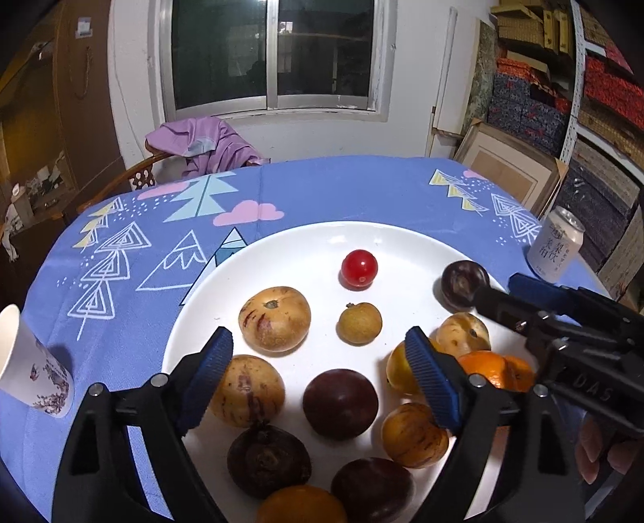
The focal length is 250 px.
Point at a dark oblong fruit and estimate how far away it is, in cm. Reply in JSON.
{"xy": [341, 400], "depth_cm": 10.3}
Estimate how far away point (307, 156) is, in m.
1.169
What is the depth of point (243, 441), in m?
0.096
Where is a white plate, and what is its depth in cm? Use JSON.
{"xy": [302, 258], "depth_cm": 20.9}
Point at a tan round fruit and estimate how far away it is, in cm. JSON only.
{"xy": [276, 318], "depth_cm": 14.0}
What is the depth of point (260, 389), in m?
0.104
